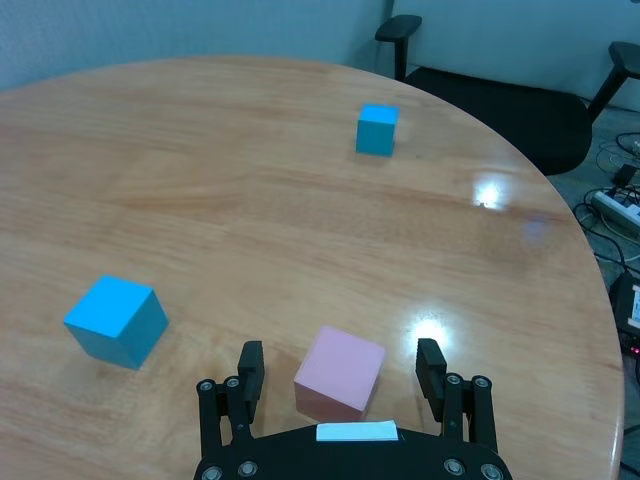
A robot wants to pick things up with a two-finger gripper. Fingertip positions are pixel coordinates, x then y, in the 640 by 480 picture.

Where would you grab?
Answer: [[53, 390], [151, 274]]

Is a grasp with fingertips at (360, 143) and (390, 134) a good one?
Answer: No

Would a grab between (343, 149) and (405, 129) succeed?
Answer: Yes

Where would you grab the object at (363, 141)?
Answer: [[346, 135], [406, 143]]

